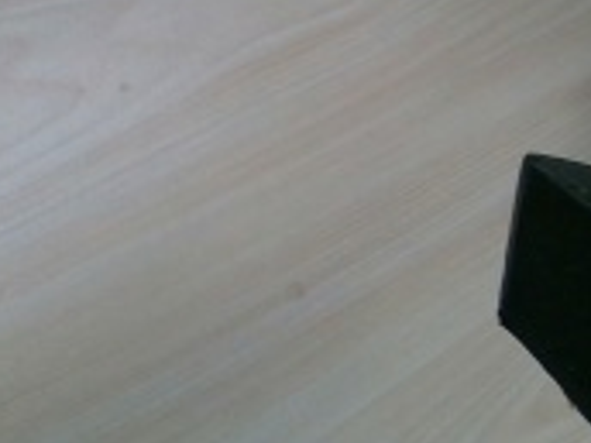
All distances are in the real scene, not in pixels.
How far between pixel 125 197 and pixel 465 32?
15.8 cm

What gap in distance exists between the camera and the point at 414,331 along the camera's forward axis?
26.7 cm

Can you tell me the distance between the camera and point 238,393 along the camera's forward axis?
0.759 feet

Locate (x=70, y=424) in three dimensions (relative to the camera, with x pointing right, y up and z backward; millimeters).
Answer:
(-62, -56, -204)

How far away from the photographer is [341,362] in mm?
251

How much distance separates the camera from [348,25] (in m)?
0.278

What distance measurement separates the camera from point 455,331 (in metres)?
0.276

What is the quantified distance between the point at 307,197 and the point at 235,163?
2.8 cm

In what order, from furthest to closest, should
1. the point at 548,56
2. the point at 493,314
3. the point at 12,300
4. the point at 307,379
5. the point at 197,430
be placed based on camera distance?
1. the point at 548,56
2. the point at 493,314
3. the point at 307,379
4. the point at 197,430
5. the point at 12,300

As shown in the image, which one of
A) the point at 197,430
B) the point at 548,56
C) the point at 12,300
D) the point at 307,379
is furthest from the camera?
the point at 548,56

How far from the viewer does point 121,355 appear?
215 millimetres

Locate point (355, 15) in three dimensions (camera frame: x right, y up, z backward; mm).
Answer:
(22, 76, -280)

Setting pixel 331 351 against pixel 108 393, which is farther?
pixel 331 351

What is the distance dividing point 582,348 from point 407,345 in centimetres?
17.5

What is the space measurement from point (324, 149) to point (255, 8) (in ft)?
0.180

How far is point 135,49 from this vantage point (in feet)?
0.767

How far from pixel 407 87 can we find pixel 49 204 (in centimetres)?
14.2

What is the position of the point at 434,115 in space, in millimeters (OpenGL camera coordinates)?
(50, 40, -290)

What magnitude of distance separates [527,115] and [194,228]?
0.496ft

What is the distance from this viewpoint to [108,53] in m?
0.229

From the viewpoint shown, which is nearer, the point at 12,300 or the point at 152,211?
the point at 12,300

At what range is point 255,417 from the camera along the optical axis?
233mm

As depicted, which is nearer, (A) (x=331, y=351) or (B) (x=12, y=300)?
(B) (x=12, y=300)
